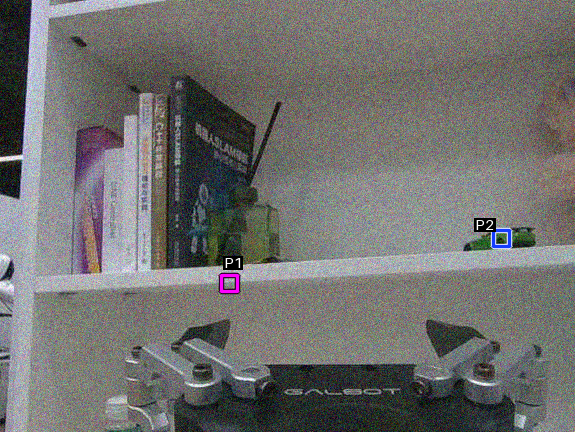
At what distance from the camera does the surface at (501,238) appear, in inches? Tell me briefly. Looks like 16.4 inches.
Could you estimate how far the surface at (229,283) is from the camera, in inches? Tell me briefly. Maybe 18.2 inches.
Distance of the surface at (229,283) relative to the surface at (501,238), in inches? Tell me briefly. Close to 11.4 inches.
